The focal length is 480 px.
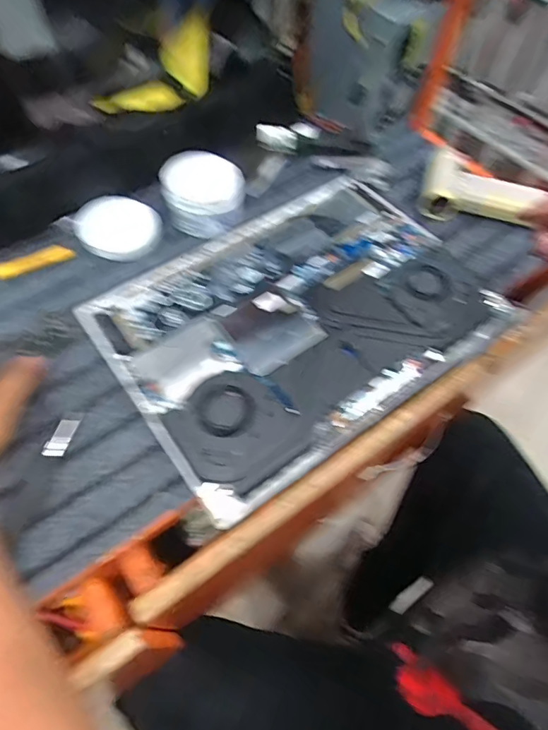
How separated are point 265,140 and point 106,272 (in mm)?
254

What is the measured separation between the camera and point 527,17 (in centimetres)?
88.4

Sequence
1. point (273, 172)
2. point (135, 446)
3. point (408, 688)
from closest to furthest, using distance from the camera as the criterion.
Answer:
point (408, 688) < point (135, 446) < point (273, 172)

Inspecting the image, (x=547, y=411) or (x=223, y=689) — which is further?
(x=547, y=411)

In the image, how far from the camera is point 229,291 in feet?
1.57

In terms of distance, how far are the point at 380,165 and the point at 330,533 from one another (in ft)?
2.58

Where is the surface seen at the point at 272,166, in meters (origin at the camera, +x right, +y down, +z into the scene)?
(-0.002, -0.245, 0.589)

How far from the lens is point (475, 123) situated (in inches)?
43.23

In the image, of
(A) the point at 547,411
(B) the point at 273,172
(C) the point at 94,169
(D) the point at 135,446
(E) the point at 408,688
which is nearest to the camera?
(E) the point at 408,688

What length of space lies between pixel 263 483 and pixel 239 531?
4.3cm

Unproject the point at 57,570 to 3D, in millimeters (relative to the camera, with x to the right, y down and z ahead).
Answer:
(-164, 156, 360)

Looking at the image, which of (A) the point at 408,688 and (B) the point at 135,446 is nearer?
(A) the point at 408,688

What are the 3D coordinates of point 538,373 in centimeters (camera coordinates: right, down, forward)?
(66.5, 2.0, 119.5)

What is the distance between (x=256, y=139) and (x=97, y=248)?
0.23 m

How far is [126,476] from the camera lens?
40.0 centimetres

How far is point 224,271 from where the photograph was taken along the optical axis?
0.49 m

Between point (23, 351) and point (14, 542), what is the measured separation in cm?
17.7

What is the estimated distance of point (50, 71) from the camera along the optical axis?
51.8 cm

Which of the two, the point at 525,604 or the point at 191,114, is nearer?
the point at 525,604

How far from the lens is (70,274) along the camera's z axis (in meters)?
0.51

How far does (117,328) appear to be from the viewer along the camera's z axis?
1.479 feet

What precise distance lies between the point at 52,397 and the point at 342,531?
0.81 m

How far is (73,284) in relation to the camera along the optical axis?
19.54 inches
